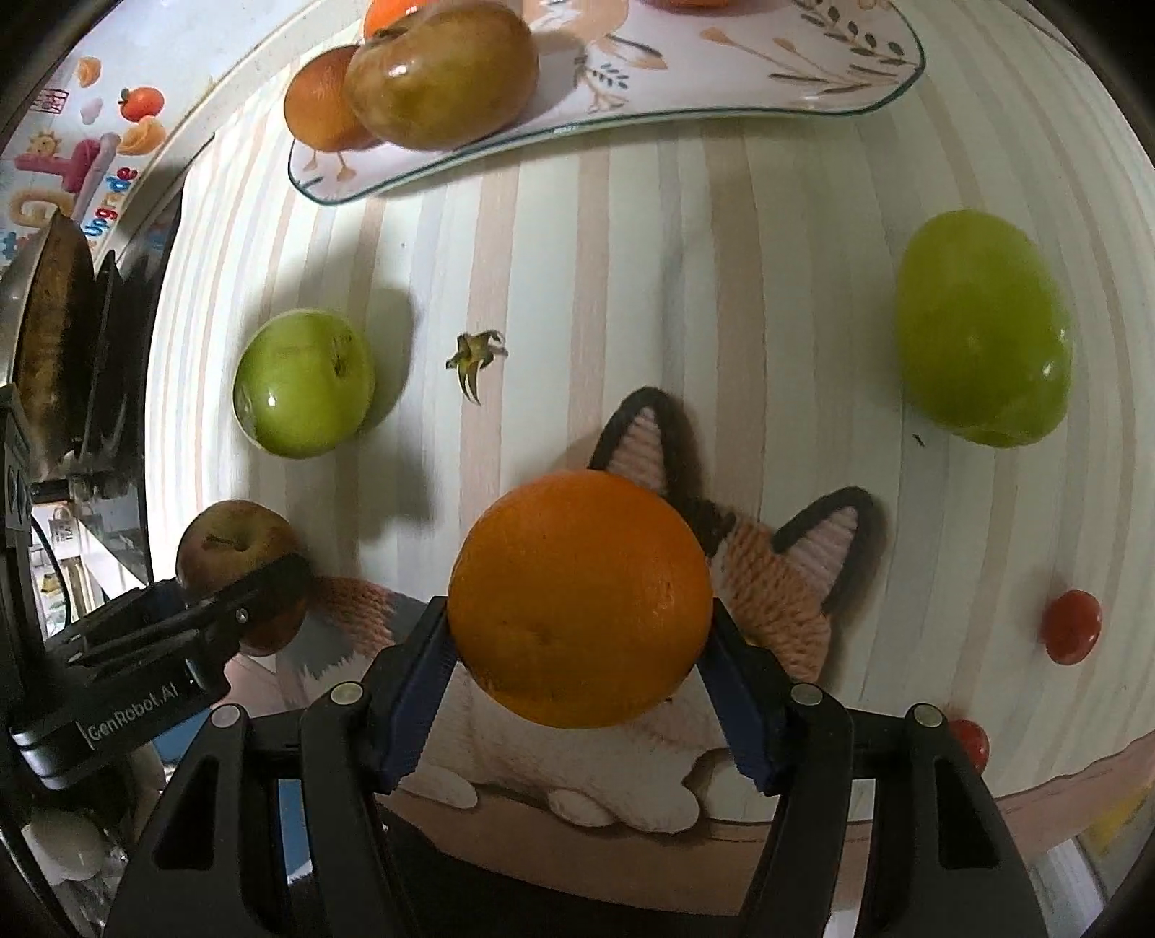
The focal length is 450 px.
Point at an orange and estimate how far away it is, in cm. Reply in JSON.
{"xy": [582, 599], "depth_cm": 8.6}
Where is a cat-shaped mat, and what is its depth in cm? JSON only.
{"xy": [766, 585], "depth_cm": 12.0}
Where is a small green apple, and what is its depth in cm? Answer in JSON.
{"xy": [304, 383], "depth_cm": 11.7}
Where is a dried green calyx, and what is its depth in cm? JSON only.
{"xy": [473, 358], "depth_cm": 14.2}
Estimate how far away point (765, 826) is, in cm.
12.3
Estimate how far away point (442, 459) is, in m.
0.15
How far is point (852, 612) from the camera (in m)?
0.11
